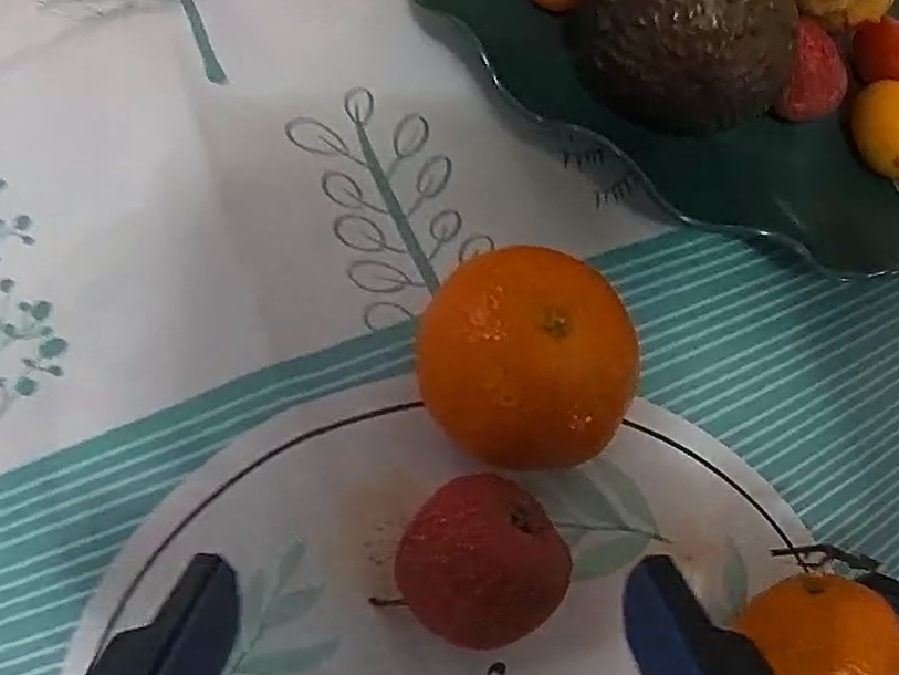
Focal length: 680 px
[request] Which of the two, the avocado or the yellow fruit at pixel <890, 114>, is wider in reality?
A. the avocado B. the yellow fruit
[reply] A. the avocado
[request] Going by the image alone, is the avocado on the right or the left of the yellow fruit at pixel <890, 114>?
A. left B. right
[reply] A. left
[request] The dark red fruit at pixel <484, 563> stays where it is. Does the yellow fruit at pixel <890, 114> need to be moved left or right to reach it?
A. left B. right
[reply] A. left
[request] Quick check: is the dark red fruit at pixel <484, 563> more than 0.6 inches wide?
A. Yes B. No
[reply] A. Yes
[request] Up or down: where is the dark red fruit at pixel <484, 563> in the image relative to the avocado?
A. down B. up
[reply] A. down
